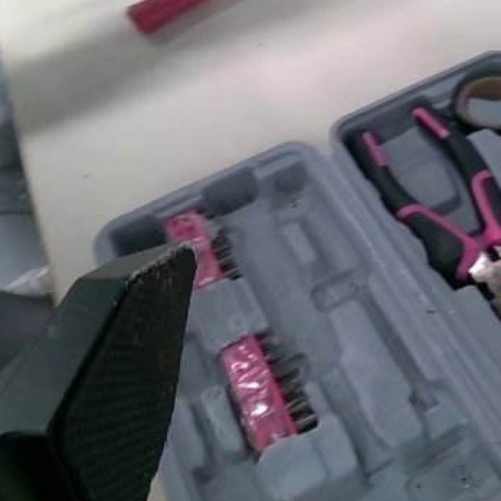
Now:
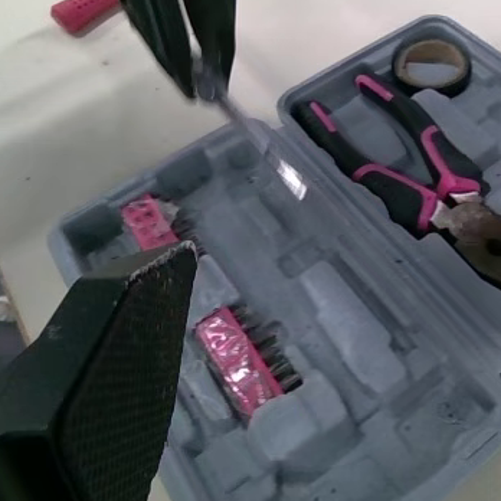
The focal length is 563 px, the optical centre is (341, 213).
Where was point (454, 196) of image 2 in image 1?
[497, 249]
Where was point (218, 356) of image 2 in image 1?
[238, 386]
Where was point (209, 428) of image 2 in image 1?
[220, 456]
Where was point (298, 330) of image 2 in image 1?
[321, 367]
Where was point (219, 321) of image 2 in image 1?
[244, 349]
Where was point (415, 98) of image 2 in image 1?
[471, 138]
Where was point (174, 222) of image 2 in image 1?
[215, 240]
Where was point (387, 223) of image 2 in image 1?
[425, 270]
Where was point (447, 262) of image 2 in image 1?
[480, 319]
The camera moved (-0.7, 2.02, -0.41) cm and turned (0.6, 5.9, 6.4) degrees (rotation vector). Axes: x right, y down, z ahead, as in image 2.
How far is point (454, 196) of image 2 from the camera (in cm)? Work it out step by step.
Match in image 1: (497, 249)
Lens distortion: small
Without the rotation = (497, 249) rotated by (-0.6, -5.9, -6.4) degrees = (440, 240)
Disparity in y = 240 - 196 = 44 px
Pixels from centre = 240 - 213 = 27 px
Depth = (focal length * move down - pixels from centre * move ahead) / disparity = (563 * 2.02 - 27 * (-0.41)) / 44 = (1137.26 - (-11.07)) / 44 = 1148.33 / 44 = 26.1 cm
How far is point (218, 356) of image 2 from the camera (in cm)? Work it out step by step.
Match in image 1: (238, 386)
Lens distortion: small
Without the rotation = (238, 386) rotated by (-0.6, -5.9, -6.4) degrees = (197, 410)
Disparity in y = 410 - 356 = 54 px
Pixels from centre = 410 - 213 = 197 px
Depth = (focal length * move down - pixels from centre * move ahead) / disparity = (563 * 2.02 - 197 * (-0.41)) / 54 = (1137.26 - (-80.77)) / 54 = 1218.03 / 54 = 22.6 cm
